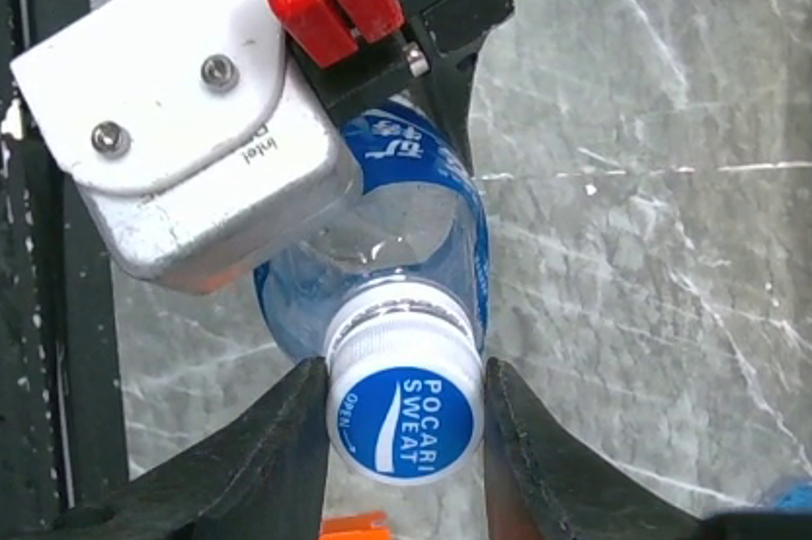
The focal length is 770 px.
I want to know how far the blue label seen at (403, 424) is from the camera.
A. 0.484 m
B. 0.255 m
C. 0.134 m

C

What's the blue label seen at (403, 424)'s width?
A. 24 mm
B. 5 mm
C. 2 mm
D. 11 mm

A

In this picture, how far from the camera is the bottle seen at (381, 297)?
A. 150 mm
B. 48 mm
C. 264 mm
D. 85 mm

A

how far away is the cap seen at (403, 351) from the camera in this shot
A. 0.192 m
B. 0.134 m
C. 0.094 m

B

